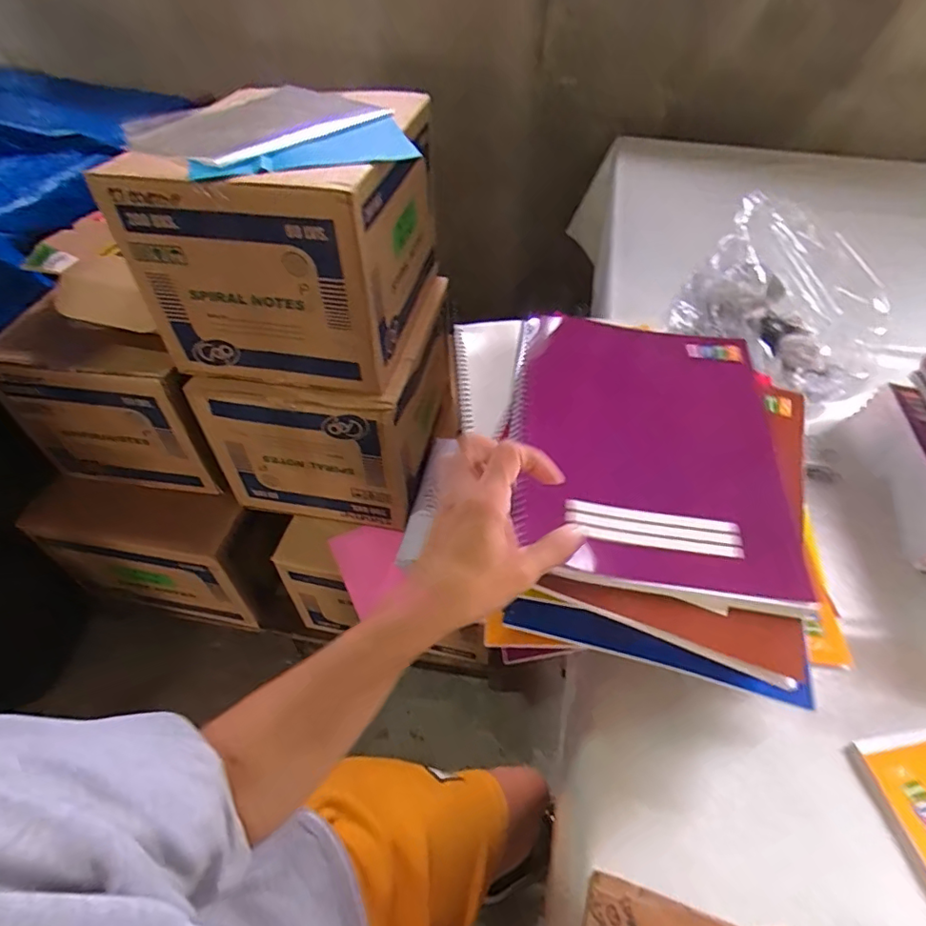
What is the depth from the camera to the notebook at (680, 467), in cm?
41.1
